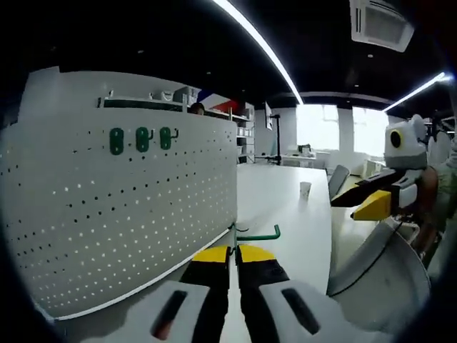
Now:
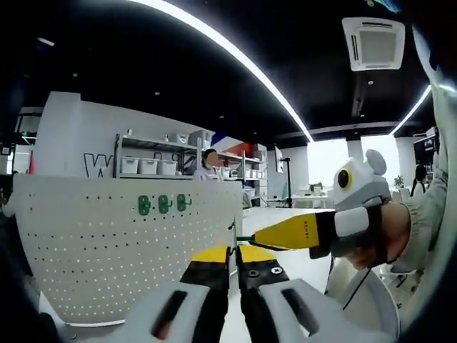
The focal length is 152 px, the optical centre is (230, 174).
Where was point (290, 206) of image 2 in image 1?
[279, 163]
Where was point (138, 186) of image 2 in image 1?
[110, 117]
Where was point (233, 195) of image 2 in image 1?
[227, 135]
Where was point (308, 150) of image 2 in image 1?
[297, 112]
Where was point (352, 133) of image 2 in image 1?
[344, 101]
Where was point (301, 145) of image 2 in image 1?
[290, 106]
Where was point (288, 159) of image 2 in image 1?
[277, 116]
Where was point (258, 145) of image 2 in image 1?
[245, 103]
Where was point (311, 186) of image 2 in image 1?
[299, 147]
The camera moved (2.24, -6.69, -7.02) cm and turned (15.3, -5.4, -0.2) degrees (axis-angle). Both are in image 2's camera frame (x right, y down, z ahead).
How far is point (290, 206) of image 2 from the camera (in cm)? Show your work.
Same point in image 1: (279, 163)
Lens distortion: small
Corrected for the turn = (279, 163) rotated by (-15.3, 5.4, 0.2) degrees = (296, 205)
Shift in x = 296 - 290 = 6 px, too small to triangulate
Depth ≈ 217.0 cm
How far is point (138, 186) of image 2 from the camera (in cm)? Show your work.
Same point in image 1: (110, 117)
Lens distortion: too large to triangulate
Depth ≈ 27.7 cm
